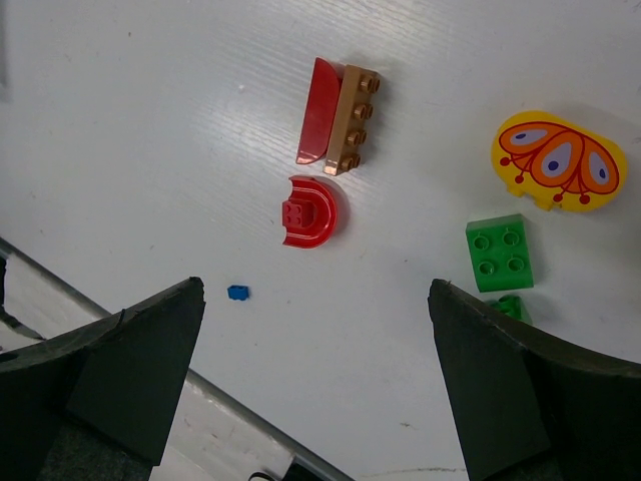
Query: What's nearer the camera in this picture, the spot at (325, 190) or the spot at (279, 418)?
Result: the spot at (325, 190)
Query: How much distance separates the camera from the spot at (352, 282)? Roughly is fine. Say it as you would aloud.
Result: twelve inches
Query: What's the distance to the spot at (201, 200) from the camera position? Roughly is fine. Say it as you would aloud.
Result: thirteen inches
Query: Say which is nearer to the lens: the spot at (217, 346) or the spot at (514, 227).
Result: the spot at (514, 227)
Query: How far is the spot at (379, 217) from where the picture was taken? Roughly is fine. Say it as you would aloud.
Result: eleven inches
Query: Say how far the spot at (379, 217) is from the spot at (352, 282). Roughly is fine. Say it as you would aloud.
Result: two inches
Query: Let me check the distance from the spot at (201, 200) to the spot at (279, 418). Roughly is fine. Say it as you would aloud.
Result: eight inches
